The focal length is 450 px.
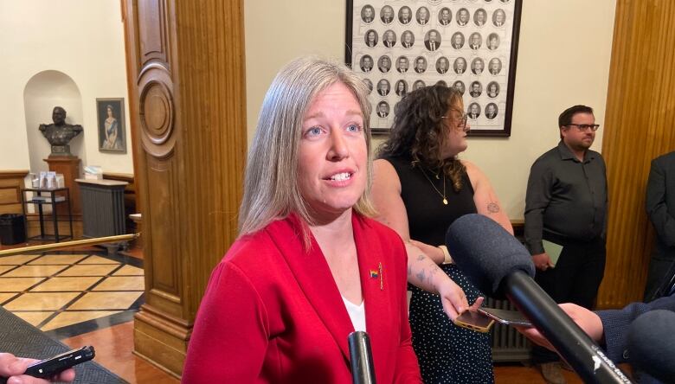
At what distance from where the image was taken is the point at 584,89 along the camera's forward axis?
3053 millimetres

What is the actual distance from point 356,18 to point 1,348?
3.18m

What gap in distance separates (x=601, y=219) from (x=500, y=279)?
270 cm

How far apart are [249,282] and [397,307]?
43cm

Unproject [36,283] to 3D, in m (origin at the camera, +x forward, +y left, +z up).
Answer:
(4.59, 3.10, -0.94)

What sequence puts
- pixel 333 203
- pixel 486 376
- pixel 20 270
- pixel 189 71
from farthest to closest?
pixel 20 270
pixel 189 71
pixel 486 376
pixel 333 203

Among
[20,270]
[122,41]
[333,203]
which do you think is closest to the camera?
[333,203]

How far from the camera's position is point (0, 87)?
708cm

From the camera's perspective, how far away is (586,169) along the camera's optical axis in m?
2.82

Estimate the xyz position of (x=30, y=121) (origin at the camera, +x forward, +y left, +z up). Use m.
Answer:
(7.47, 5.14, 1.18)

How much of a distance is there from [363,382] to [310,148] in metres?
0.59

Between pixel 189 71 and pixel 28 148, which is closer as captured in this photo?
pixel 189 71

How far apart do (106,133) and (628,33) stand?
6.86m

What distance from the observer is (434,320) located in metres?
1.62

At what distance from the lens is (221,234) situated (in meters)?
2.59

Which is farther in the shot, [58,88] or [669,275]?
[58,88]

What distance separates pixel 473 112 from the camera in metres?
3.00

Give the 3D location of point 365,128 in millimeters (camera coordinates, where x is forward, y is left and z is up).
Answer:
(1044, -66, 149)

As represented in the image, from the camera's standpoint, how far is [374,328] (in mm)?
983

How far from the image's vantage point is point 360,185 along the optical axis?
96 centimetres

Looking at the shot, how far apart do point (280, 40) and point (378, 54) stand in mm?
624

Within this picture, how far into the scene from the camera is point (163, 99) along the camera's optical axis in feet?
8.30

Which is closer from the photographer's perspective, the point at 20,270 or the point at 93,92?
the point at 20,270
